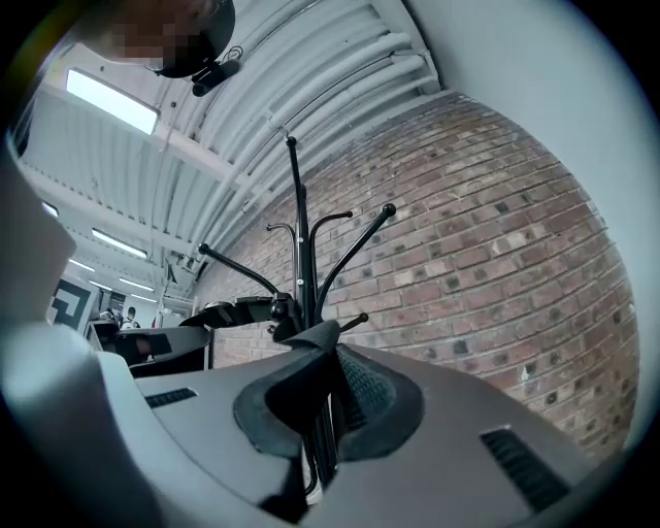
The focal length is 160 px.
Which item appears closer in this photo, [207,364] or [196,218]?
[207,364]

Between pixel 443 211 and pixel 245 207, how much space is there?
5.213 ft

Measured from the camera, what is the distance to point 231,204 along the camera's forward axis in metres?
1.316

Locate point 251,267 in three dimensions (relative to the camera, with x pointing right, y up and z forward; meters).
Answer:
(-0.661, -0.021, 1.183)

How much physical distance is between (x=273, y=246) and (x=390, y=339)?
0.920 metres

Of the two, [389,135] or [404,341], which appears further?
[389,135]

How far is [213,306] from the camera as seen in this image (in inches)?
5.69

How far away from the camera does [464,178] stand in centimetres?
42.6

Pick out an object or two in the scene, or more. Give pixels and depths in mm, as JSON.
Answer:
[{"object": "pole", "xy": [300, 238], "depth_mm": 311}]

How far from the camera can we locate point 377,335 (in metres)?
0.464

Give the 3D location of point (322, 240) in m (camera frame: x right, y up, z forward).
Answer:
(-0.049, 0.121, 0.765)

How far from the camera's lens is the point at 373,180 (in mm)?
688

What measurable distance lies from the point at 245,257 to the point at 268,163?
32.66 inches

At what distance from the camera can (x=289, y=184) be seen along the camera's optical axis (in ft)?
4.183

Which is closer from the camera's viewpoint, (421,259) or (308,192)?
(421,259)

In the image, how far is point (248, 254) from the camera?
1322mm

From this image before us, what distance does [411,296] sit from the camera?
17.43 inches

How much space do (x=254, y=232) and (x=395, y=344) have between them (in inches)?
57.83
